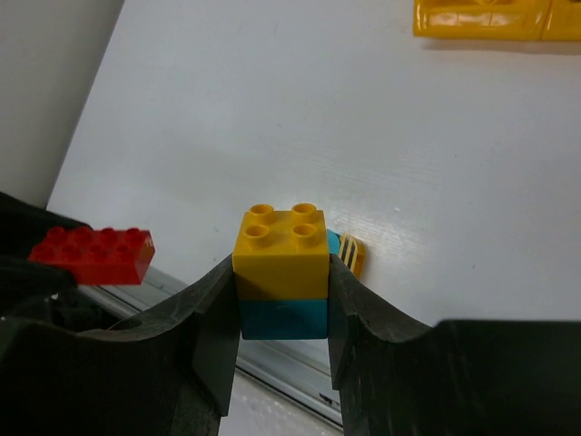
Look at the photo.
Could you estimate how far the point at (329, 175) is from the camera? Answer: Approximately 419mm.
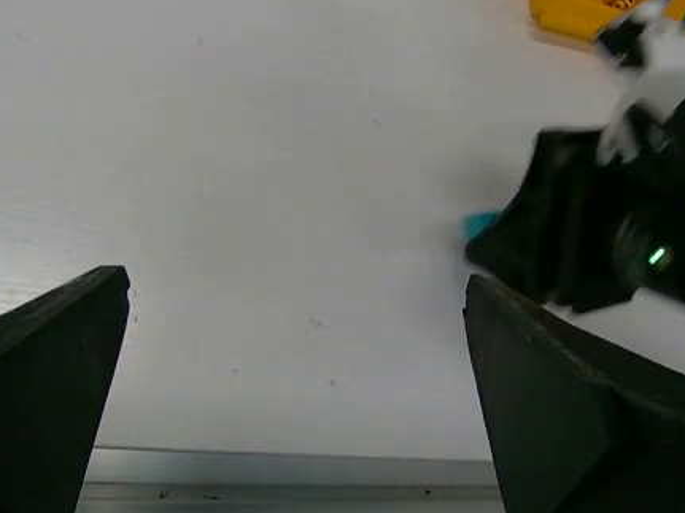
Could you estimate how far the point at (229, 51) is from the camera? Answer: Approximately 434mm.
